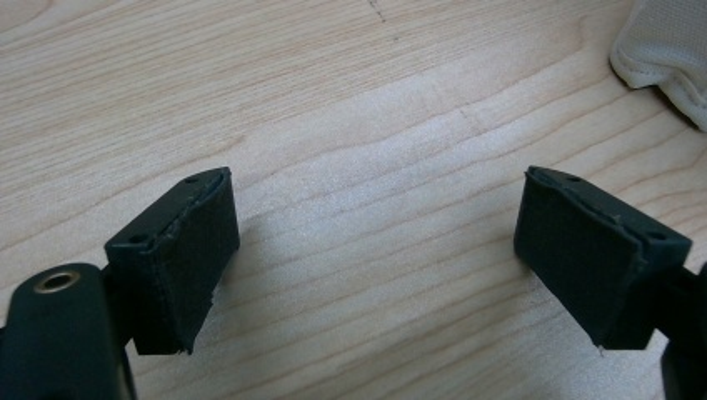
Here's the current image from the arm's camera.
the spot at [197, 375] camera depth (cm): 8.8
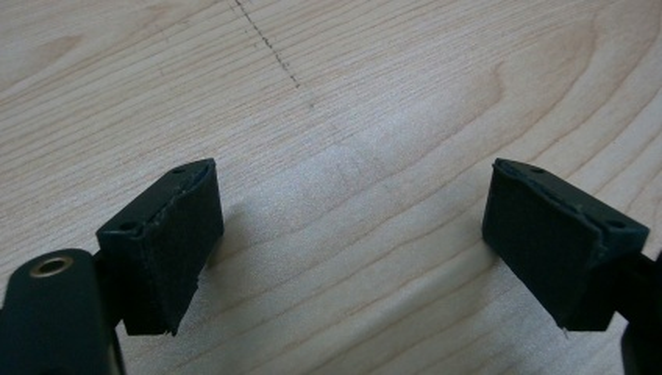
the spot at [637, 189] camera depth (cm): 10.7
